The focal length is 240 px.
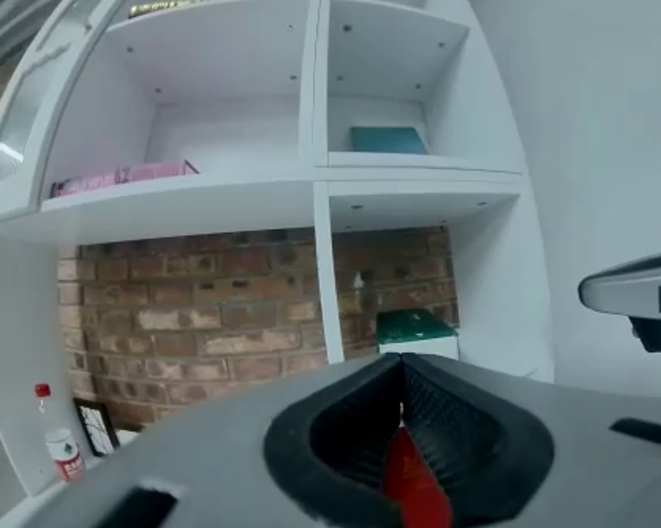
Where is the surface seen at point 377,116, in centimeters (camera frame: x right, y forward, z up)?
(9.5, 49.2, 34.8)

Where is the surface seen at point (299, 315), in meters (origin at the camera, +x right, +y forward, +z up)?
(-0.070, 0.543, -0.114)

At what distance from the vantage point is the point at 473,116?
31.6 cm

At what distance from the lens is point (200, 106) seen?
0.491 metres

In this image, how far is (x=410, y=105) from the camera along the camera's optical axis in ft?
1.620

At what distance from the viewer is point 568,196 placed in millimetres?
396

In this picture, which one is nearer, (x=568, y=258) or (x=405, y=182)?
(x=405, y=182)

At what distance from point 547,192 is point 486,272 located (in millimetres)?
405

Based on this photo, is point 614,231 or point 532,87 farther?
point 532,87

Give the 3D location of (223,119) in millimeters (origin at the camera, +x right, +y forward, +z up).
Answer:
(-259, 491, 316)

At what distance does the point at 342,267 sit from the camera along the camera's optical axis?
54.5cm

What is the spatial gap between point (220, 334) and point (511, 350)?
0.578 metres

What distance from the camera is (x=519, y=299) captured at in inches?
10.87

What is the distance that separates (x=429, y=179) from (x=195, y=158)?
49.7 cm

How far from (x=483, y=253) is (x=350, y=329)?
13.04 inches

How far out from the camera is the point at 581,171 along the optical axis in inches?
13.53

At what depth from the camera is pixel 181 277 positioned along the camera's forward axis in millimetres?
542

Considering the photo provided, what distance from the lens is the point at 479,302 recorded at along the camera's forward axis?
0.380m

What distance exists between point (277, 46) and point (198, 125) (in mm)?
255

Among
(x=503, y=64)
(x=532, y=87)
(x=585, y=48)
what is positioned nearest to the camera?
(x=585, y=48)

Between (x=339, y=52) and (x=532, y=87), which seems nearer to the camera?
(x=339, y=52)

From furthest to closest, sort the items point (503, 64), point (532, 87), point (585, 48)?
point (503, 64) → point (532, 87) → point (585, 48)

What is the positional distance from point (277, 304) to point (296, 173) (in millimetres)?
362
